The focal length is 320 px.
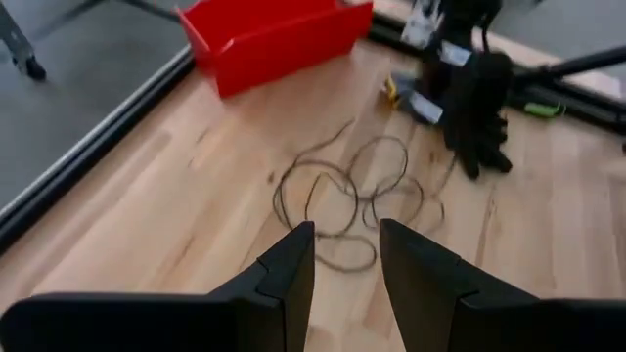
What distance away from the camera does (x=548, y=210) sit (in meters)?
0.452

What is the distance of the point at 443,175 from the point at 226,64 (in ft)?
1.129

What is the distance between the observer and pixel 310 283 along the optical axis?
0.097m

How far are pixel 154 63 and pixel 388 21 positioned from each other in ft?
4.595

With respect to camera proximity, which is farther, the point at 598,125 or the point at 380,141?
the point at 598,125

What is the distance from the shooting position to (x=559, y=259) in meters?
0.413

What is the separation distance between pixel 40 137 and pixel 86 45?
0.598 meters

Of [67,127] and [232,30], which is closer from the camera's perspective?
[232,30]

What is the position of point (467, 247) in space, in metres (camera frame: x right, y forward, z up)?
(0.196, 0.406, -0.089)

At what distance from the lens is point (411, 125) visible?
0.507 m

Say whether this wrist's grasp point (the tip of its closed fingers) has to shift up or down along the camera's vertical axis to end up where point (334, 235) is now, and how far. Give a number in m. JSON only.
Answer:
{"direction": "down", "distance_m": 0.051}

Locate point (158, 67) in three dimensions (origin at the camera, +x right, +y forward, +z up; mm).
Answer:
(-788, 1589, 559)

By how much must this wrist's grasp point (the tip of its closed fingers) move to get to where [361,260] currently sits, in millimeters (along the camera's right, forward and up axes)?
(46, 271, -79)

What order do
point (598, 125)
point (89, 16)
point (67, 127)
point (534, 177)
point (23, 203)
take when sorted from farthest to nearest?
1. point (89, 16)
2. point (67, 127)
3. point (598, 125)
4. point (534, 177)
5. point (23, 203)

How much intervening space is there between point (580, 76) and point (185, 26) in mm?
711

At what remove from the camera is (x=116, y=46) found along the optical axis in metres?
1.630

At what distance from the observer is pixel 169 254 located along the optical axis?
1.166 feet

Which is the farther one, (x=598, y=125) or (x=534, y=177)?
(x=598, y=125)

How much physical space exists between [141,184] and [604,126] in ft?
2.483

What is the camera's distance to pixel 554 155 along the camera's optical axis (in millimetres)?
512

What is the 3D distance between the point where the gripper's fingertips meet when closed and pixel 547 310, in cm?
7.4

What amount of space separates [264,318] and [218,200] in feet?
1.202

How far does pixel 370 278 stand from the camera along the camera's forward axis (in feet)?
1.217

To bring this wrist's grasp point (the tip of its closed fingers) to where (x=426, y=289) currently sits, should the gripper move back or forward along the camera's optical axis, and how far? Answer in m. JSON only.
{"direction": "back", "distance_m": 0.040}

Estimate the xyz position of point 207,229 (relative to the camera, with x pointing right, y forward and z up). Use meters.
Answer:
(-0.128, 0.377, -0.061)

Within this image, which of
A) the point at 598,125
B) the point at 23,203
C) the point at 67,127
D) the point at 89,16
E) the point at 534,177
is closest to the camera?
the point at 23,203

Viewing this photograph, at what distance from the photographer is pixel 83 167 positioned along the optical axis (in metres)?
0.386
